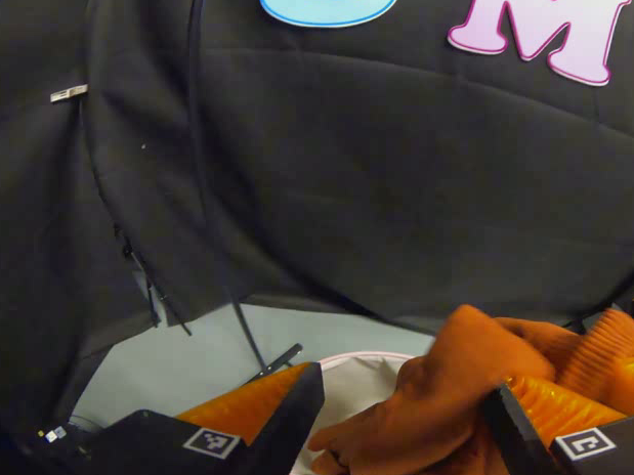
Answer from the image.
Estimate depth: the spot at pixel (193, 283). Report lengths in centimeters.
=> Its depth is about 122.4 centimeters.
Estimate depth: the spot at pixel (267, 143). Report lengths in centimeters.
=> Its depth is about 71.4 centimeters.
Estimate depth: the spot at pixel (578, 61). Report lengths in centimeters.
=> Its depth is about 38.8 centimeters.
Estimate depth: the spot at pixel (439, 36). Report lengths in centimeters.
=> Its depth is about 45.1 centimeters.
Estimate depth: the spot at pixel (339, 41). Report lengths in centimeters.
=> Its depth is about 50.8 centimeters.
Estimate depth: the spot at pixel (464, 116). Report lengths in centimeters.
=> Its depth is about 54.1 centimeters.
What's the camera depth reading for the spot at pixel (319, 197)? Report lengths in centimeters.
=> It's about 78.0 centimeters away.
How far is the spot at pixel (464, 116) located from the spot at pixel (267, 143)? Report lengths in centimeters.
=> About 43.0 centimeters.
